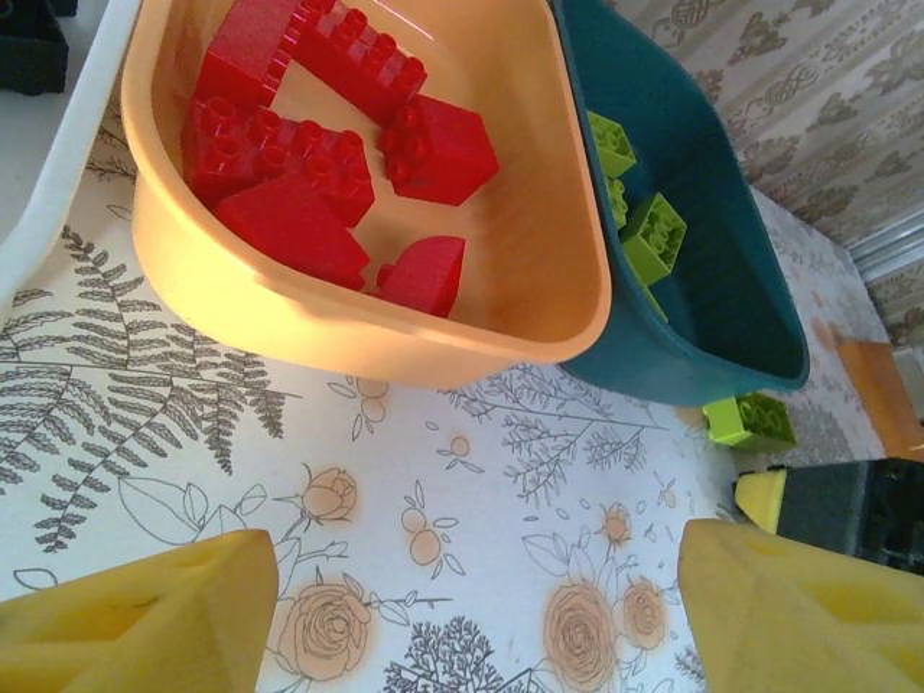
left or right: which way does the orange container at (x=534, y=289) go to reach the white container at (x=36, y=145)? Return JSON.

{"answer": "left"}

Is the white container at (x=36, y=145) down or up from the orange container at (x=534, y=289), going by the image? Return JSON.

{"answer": "up"}

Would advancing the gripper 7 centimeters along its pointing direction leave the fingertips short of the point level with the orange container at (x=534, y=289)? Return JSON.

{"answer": true}

